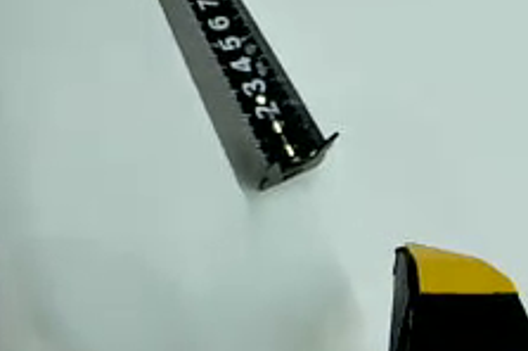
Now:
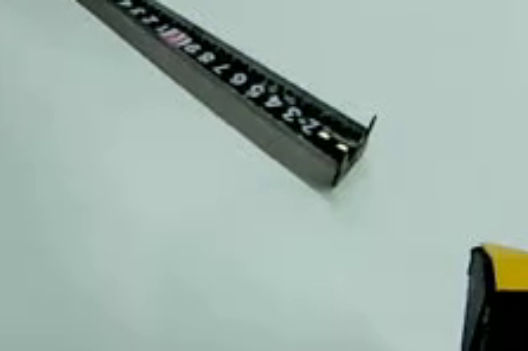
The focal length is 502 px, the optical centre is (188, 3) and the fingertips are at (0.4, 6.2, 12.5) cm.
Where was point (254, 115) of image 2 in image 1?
[213, 72]
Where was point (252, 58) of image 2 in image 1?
[244, 4]
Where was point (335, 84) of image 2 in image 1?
[320, 68]
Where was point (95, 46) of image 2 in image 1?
out of view
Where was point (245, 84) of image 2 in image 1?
[222, 31]
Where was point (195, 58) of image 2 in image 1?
out of view
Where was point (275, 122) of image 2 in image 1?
[230, 90]
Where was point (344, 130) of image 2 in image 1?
[299, 131]
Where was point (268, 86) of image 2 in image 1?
[246, 44]
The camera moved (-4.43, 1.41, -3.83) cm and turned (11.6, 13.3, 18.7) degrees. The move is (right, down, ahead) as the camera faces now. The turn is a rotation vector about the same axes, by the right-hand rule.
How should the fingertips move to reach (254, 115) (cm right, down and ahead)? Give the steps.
Same point in image 1: (213, 72)
Lens distortion: small
With the camera's turn undone = (213, 72) rotated by (-11.6, -13.3, -18.7) degrees = (135, 187)
Shift in x = 135 - 254 = -119 px
Pixels from centre = 135 - 188 = -53 px
Depth = (focal length * move right - pixels from centre * move ahead) / shift = (502 * (-4.43) - (-53) * (-3.83)) / (-119) = (-2223.86 - 202.99) / (-119) = -2426.85 / (-119) = 20.4 cm
Right of the camera = (x - centre x) * depth / focal length = (254 - 188) * 20.4 / 502 = 2.7 cm
Down from the camera = (y - centre y) * depth / focal length = (115 - 3) * 20.4 / 502 = 4.6 cm
From the fingertips = (right, down, depth) - fingertips = (2.7, 4.6, 20.4) - (0.4, 6.2, 12.5) = (2.3, -1.6, 7.9) cm
Would closing now pinch that exact spot? no
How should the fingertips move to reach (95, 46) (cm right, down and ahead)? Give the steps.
Same point in image 1: out of view, so can't triangulate
Estimated depth: about 25.2 cm
Right of the camera = (x - centre x) * depth / focal length = (95 - 188) * 25.2 / 502 = -4.7 cm
Down from the camera = (y - centre y) * depth / focal length = (46 - 3) * 25.2 / 502 = 2.2 cm
From the fingertips = (right, down, depth) - fingertips = (-4.7, 2.2, 25.2) - (0.4, 6.2, 12.5) = (-5.1, -4.0, 12.7) cm
Would closing now pinch that exact spot? no
